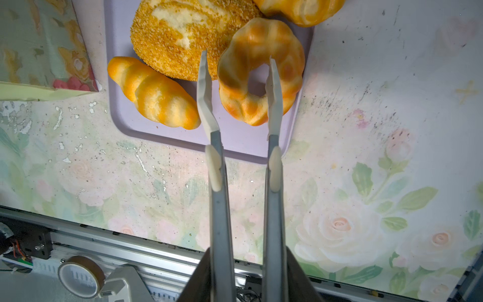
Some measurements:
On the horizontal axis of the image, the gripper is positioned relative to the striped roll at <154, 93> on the right.
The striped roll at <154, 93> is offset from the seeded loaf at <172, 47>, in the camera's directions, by 3 cm to the left, 4 cm down and 2 cm forward.
